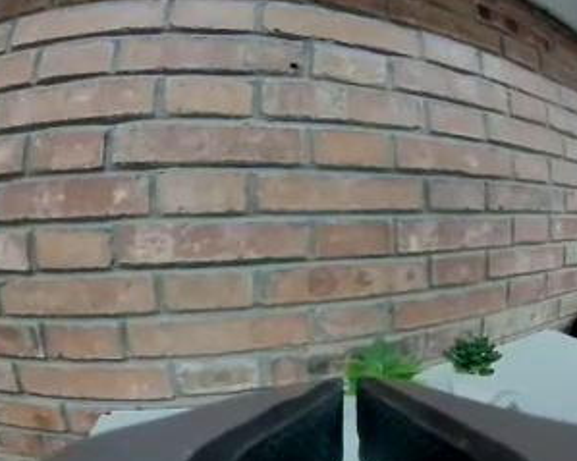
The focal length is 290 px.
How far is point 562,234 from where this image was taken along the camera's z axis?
428 millimetres

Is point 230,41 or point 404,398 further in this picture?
point 230,41

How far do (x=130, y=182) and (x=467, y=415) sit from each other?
37.2cm

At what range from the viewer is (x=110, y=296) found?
0.333m

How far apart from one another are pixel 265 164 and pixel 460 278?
0.332 meters

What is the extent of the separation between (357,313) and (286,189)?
18.8 centimetres

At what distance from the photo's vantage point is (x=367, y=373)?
0.919 ft

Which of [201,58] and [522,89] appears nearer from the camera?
[201,58]

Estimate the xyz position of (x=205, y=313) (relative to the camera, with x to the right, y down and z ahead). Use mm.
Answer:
(-102, 99, 349)

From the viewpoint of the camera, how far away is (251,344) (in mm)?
358

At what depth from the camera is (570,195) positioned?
0.427 meters

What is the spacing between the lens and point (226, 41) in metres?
0.335

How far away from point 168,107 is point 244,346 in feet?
0.995

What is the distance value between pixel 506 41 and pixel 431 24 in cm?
17.6

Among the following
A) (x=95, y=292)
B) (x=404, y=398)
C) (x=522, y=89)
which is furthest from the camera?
(x=522, y=89)

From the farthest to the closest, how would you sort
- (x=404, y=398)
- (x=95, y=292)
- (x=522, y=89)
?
(x=522, y=89)
(x=95, y=292)
(x=404, y=398)

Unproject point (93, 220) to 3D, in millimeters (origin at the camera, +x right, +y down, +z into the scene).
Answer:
(-232, -12, 327)

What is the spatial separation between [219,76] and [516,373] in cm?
59.2

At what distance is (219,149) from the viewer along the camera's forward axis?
342mm

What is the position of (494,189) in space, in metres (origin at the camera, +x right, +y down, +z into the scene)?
(0.331, -0.070, 0.396)

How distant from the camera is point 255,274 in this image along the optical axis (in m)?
0.355

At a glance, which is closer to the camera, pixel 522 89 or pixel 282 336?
pixel 282 336

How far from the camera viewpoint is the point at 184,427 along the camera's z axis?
0.231ft
